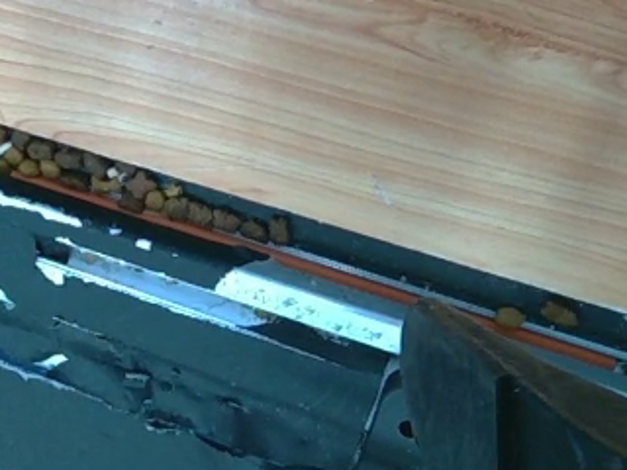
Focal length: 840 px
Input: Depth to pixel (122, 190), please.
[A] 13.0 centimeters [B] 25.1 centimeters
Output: B
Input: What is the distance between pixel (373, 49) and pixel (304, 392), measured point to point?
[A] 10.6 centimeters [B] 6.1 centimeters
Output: A
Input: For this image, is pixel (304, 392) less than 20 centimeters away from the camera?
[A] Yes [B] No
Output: B
